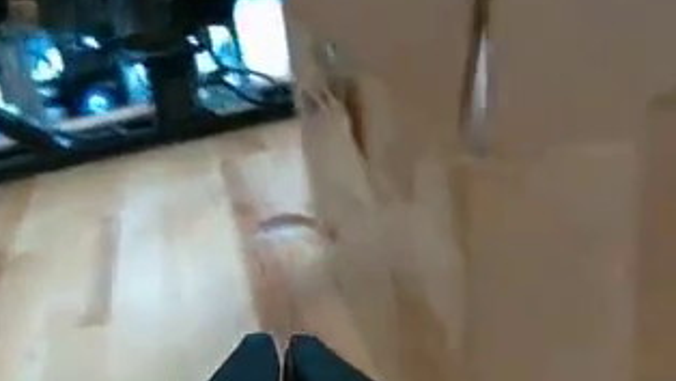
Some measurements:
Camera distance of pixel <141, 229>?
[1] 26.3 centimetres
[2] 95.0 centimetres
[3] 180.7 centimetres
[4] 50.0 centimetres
[4]
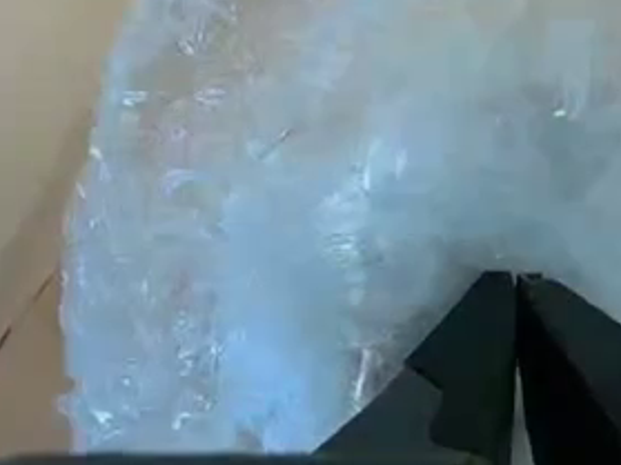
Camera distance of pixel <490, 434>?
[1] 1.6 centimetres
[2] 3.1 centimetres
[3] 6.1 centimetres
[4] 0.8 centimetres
[3]
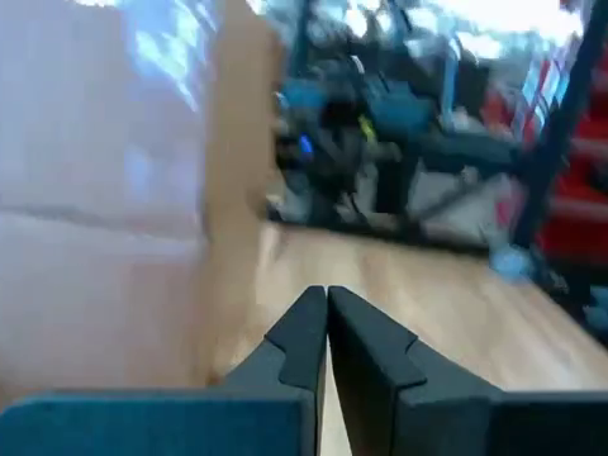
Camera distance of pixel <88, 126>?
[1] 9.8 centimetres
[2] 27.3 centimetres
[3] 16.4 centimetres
[3]
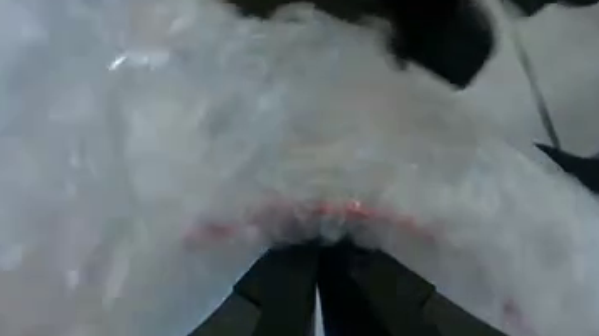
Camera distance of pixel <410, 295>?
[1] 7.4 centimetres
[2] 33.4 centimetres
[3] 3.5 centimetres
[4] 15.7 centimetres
[1]
